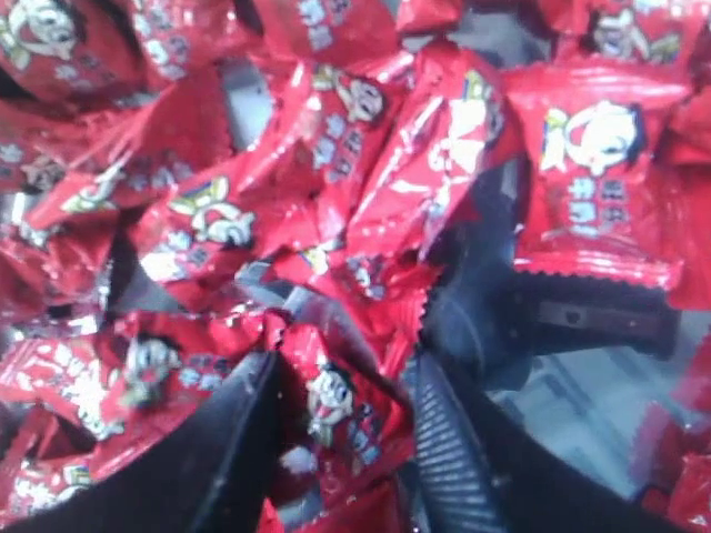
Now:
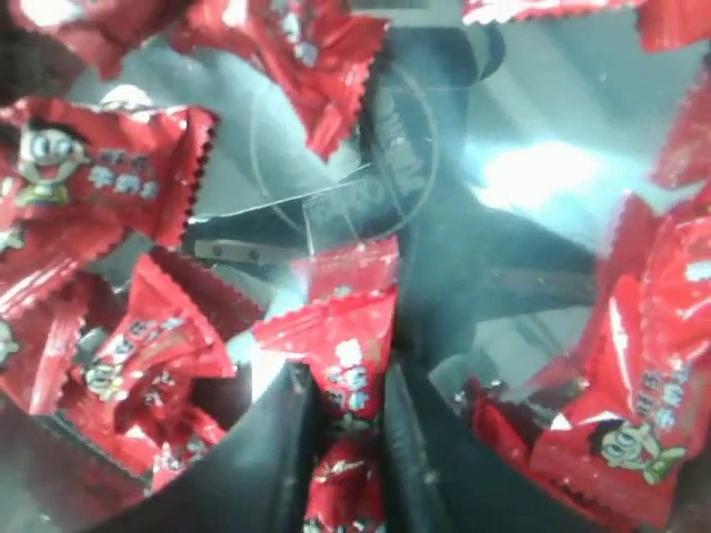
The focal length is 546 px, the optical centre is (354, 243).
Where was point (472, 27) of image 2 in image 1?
[520, 275]
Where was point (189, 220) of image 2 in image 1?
hidden
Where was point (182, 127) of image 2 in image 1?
[259, 328]
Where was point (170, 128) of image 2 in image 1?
[249, 330]
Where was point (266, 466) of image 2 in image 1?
on the gripper
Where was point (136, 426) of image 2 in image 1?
out of view
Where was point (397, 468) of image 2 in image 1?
on the gripper
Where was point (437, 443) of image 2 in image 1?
on the gripper
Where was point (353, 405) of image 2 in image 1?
out of view
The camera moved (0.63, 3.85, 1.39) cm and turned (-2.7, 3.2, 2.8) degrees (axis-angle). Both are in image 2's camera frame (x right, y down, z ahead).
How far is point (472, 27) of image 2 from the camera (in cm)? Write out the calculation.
Same point in image 1: (520, 275)
Lens distortion: small
Without the rotation = (520, 275) rotated by (2.7, -3.2, -2.8) degrees = (488, 242)
Disparity in y = 242 - 27 = 215 px
Pixels from centre = 242 - 243 = -1 px
Depth = (focal length · move down - pixels from centre · move ahead) / disparity = (546 · 3.85 - (-1) · 1.39) / 215 = (2102.1 - (-1.39)) / 215 = 2103.49 / 215 = 9.8 cm
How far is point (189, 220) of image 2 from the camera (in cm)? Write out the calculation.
Same point in image 1: hidden, so can't triangulate
Estimated depth ≈ 11.8 cm
